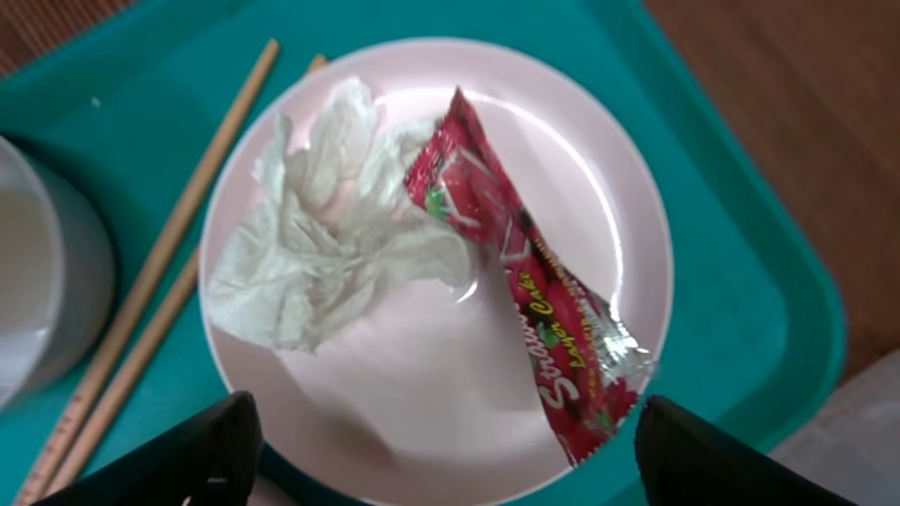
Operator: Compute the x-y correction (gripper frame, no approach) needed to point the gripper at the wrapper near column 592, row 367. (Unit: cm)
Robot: right by 4.6, down by 2.1
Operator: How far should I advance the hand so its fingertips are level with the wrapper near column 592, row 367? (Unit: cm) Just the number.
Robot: 4.3
